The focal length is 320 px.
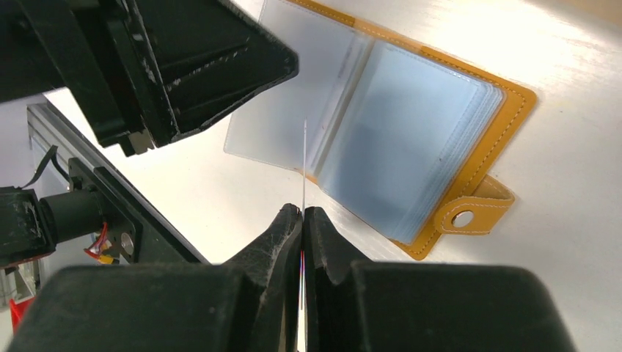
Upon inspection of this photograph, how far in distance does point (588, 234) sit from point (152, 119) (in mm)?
190

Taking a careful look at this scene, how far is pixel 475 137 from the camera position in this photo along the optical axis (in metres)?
0.15

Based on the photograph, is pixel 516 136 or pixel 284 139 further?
pixel 284 139

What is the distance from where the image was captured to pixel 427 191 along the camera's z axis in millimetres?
167

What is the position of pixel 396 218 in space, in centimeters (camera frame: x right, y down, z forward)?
(5.0, 2.5, 18.1)

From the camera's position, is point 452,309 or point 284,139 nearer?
point 452,309

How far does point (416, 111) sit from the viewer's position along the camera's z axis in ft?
0.53

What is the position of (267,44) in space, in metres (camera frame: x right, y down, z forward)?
(-0.020, -0.063, 0.153)

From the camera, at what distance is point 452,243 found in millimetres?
172

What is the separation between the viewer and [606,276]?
0.449ft

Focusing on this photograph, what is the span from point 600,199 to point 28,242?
0.49 metres

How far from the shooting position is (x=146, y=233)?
0.38 m

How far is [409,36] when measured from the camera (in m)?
0.17

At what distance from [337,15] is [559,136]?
13.2 centimetres

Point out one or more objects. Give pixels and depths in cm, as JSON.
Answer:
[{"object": "credit card", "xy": [304, 178], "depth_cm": 22.5}]

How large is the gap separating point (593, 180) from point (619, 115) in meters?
0.03

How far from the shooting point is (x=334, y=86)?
19.8 centimetres

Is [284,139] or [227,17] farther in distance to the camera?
[284,139]
